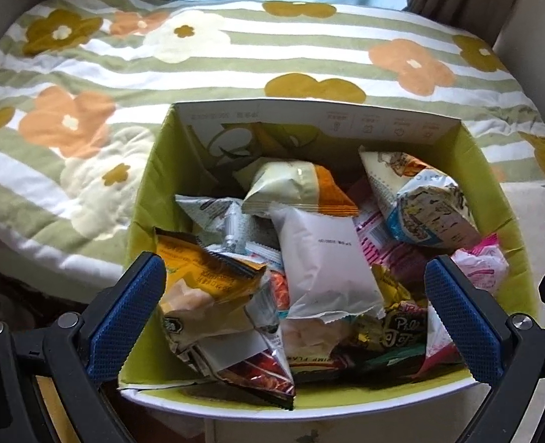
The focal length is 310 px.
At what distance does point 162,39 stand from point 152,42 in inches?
1.28

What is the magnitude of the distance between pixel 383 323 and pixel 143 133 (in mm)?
615

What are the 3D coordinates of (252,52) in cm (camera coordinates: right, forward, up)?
(-6.4, 78.3, 47.7)

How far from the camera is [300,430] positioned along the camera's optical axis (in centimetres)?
24.9

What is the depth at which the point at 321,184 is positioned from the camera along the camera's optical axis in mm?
267

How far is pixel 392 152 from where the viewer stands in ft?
0.935

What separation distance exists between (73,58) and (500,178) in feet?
3.917

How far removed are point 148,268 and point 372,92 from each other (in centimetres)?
78.6

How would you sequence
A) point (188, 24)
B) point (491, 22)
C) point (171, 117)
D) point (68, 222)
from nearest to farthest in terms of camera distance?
point (171, 117) → point (68, 222) → point (188, 24) → point (491, 22)

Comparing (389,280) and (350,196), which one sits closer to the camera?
(389,280)

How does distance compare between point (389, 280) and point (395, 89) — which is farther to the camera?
point (395, 89)

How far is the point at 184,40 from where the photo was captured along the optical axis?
0.787m

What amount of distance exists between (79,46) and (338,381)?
106.2 centimetres

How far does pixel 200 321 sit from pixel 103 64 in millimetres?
881

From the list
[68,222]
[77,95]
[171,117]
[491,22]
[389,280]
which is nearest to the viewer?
[389,280]

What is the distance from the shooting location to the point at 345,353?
0.254 m

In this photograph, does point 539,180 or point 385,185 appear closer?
point 385,185

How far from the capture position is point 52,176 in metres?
0.515

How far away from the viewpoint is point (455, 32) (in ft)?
3.020

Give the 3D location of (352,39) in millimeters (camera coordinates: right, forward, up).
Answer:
(251, 828, 573)

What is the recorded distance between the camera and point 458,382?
161mm

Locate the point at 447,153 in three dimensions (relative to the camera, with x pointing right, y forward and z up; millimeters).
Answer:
(189, 287, 67)

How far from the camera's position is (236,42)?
0.799 meters
